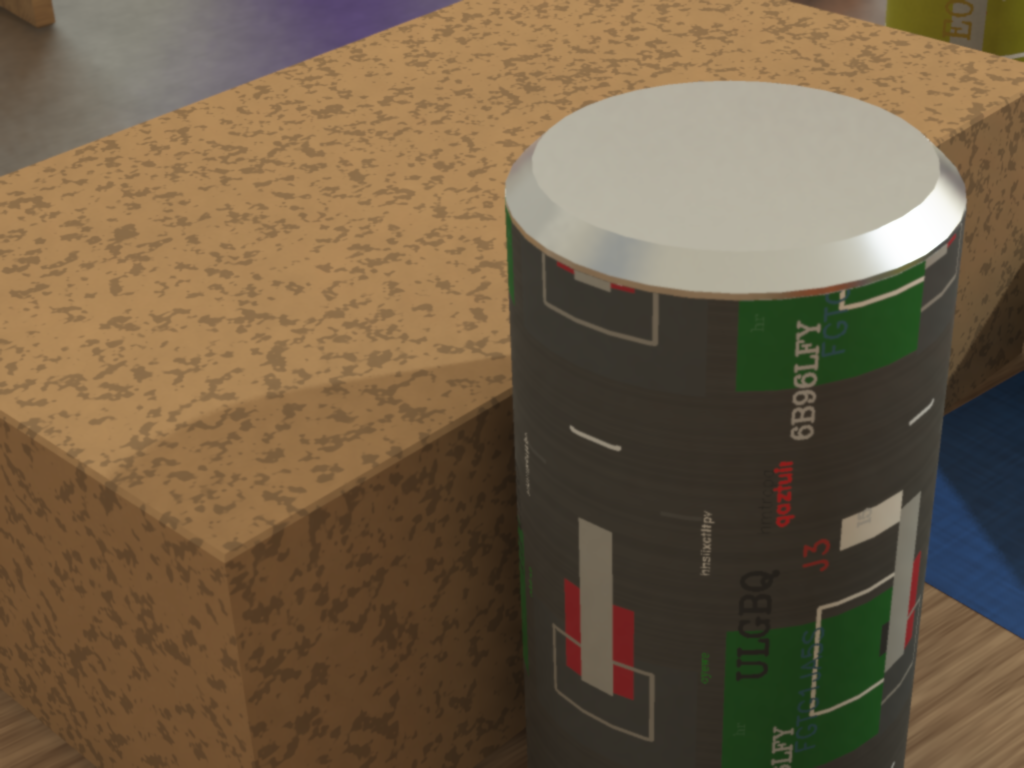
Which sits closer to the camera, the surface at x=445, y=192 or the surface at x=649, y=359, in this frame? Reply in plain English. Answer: The surface at x=649, y=359 sits closer.
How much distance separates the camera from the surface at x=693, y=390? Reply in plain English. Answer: 24 cm or so.
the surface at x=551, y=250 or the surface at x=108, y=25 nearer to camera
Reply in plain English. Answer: The surface at x=551, y=250 is nearer the lens.
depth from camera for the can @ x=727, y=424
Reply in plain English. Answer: Somewhere near 24 cm.
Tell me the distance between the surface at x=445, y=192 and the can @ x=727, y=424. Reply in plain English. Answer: Just about 13 cm.
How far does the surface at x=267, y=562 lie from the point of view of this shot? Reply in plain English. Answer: Close to 26 cm.
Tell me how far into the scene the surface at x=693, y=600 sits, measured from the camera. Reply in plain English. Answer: It's 25 cm away.
